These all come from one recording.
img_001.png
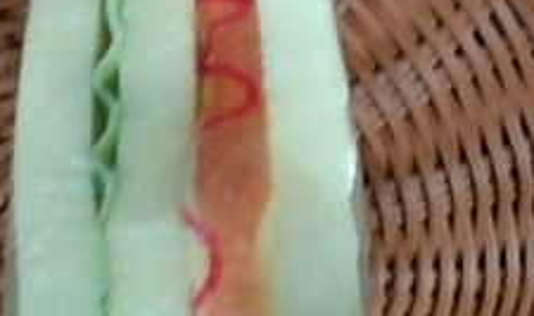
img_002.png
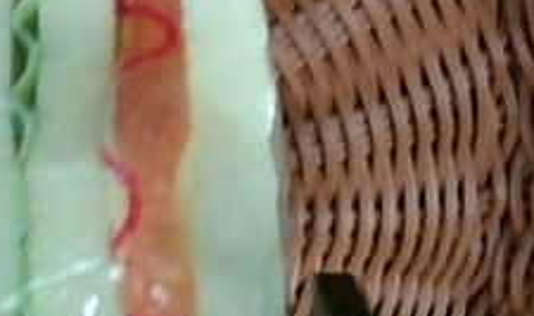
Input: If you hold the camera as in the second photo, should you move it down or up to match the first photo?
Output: up
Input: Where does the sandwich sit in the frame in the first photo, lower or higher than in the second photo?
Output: lower
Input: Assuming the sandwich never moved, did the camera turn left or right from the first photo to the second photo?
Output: right
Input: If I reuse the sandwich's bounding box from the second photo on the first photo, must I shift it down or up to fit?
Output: down
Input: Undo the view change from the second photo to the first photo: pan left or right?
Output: right
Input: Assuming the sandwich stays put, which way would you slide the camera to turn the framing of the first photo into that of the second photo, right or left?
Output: right
